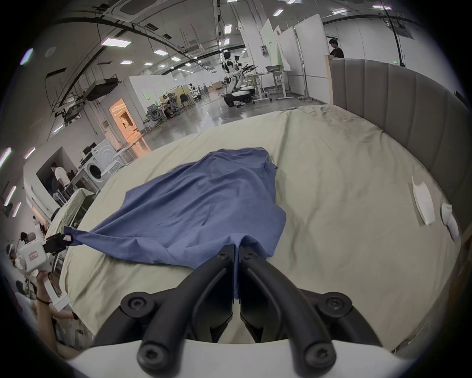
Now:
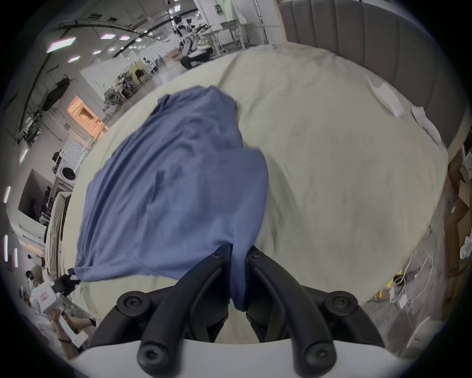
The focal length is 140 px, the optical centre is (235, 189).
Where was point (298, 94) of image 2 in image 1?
[352, 205]
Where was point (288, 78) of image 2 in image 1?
[343, 175]
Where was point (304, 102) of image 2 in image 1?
[356, 218]
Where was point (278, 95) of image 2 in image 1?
[334, 203]
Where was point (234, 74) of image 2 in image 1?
[288, 151]
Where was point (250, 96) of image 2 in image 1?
[308, 197]
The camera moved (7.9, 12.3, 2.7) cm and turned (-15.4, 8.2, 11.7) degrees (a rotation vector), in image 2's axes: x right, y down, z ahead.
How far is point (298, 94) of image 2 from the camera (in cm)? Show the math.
In image 1: (352, 205)
Lens distortion: too large to triangulate
Depth by eye ≈ 23.9 cm
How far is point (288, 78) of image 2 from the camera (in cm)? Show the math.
In image 1: (343, 175)
Lens distortion: too large to triangulate
Depth by eye ≈ 28.0 cm
